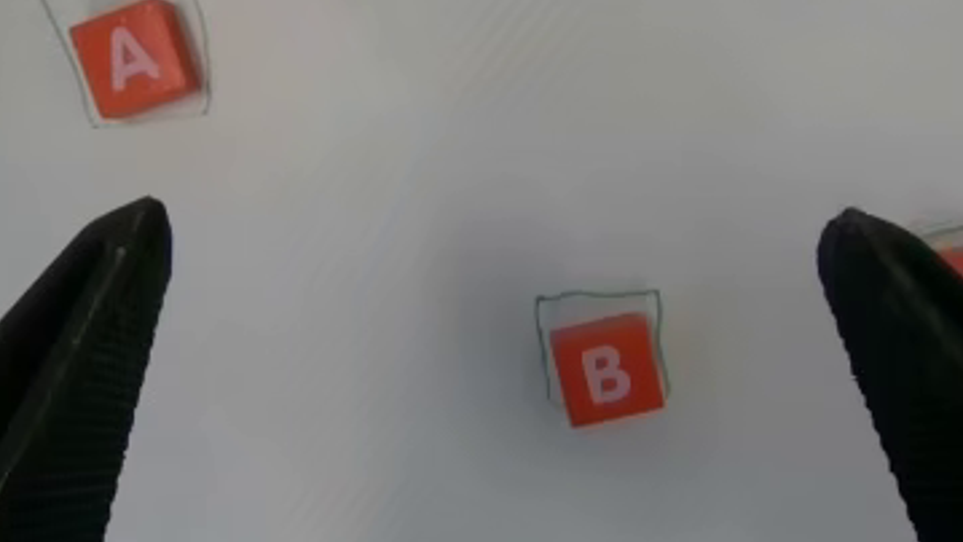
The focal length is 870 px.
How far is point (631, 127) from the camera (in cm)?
27.3
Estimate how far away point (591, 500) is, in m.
0.289
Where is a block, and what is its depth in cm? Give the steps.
Position in the image: (602, 350)
Endpoints: (596, 319), (619, 416)
Size in pixels = √((619 − 596)² + (416 − 319)²) = 100 px
Physical size ≈ 3.1 cm
Depth = focal length × physical size ÷ size in pixels = 870 × 3.1 ÷ 100 = 27.0 cm
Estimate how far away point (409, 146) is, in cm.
27.8
